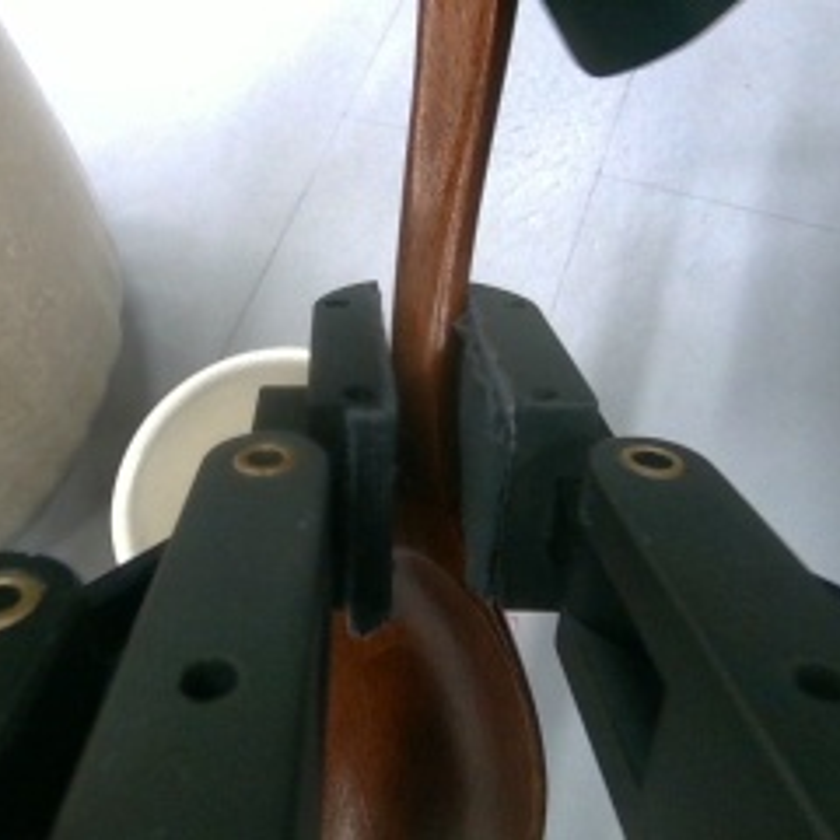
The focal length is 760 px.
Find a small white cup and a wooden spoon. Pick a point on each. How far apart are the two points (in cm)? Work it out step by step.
Small white cup: at (201, 414), depth ≈ 16.1 cm
Wooden spoon: at (432, 775), depth ≈ 9.6 cm
Difference across the image ≈ 6.3 cm
Depth difference = 16.1 - 9.6 = 6.5 cm
Straight-line distance = sqrt(difference across the image^2 + depth difference^2) = sqrt(6.3^2 + 6.5^2) = 9.1 cm
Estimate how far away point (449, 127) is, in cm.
8.9
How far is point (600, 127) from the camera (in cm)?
26.1
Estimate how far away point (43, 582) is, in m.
0.066
